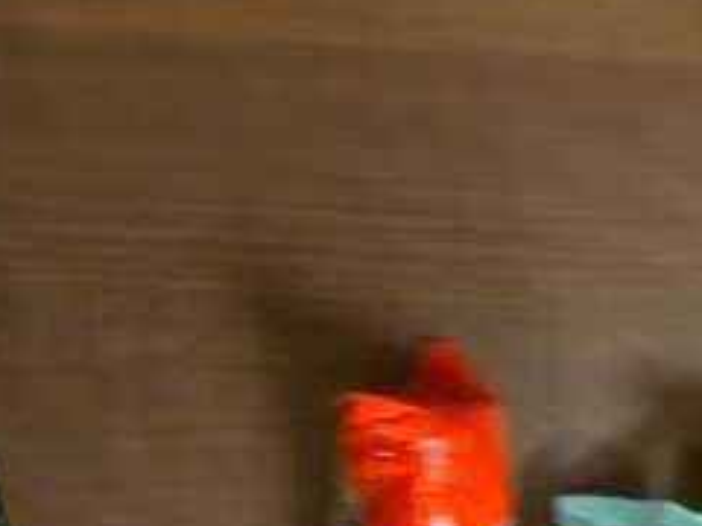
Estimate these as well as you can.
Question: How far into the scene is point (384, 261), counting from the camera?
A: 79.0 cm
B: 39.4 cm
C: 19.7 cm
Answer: B

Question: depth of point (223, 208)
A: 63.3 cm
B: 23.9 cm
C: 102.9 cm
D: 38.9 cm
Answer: D

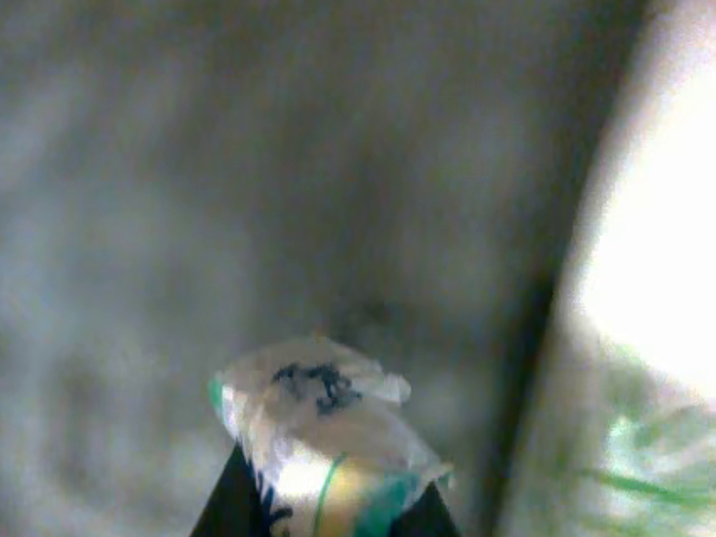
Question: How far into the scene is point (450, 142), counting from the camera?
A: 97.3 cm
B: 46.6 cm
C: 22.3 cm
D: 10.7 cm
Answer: D

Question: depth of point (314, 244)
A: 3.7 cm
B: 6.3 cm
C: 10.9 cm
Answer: C

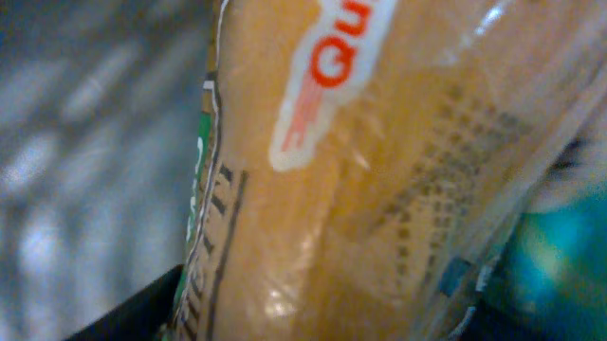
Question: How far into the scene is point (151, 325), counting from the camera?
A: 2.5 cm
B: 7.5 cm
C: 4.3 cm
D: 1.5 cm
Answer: B

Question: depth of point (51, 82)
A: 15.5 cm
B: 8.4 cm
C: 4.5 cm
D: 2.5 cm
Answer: B

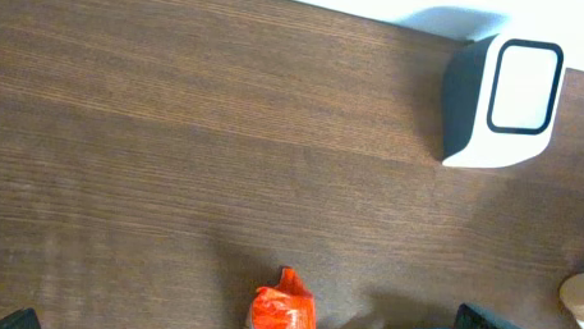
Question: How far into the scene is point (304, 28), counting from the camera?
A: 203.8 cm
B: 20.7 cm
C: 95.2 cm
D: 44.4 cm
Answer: D

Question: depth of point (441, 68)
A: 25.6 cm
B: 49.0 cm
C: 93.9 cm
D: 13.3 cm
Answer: B

